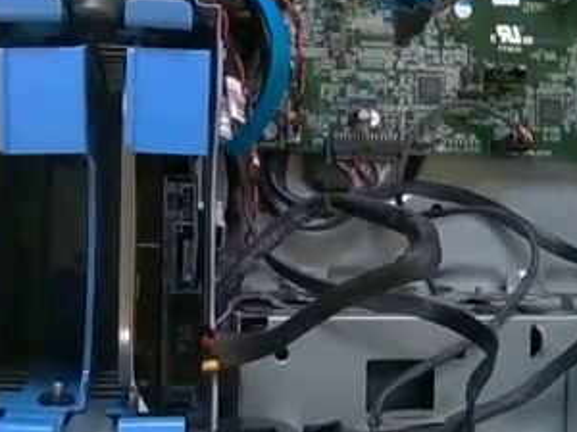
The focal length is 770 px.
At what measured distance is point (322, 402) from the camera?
253 millimetres

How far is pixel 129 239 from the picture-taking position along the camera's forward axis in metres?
0.192

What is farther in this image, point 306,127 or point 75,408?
point 306,127

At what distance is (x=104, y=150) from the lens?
203mm

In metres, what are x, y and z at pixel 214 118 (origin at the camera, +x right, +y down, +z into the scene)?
(-0.019, -0.025, 0.192)

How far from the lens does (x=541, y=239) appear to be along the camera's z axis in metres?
0.360

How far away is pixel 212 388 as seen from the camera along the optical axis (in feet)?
0.630

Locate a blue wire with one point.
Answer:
(277,47)

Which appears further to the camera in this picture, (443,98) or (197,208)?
(443,98)

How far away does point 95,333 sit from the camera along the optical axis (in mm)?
222

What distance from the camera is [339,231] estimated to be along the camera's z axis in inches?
13.62

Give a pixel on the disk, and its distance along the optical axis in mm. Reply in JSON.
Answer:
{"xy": [174, 277], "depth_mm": 192}

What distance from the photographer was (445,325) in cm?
26.0

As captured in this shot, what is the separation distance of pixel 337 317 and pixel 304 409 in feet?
0.106

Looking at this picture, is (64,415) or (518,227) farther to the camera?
(518,227)

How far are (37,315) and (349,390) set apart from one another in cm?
14.2

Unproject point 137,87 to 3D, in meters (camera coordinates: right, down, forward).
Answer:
(-0.037, -0.032, 0.186)

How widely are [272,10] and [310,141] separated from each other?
0.375ft

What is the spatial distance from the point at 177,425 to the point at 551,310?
0.516 feet
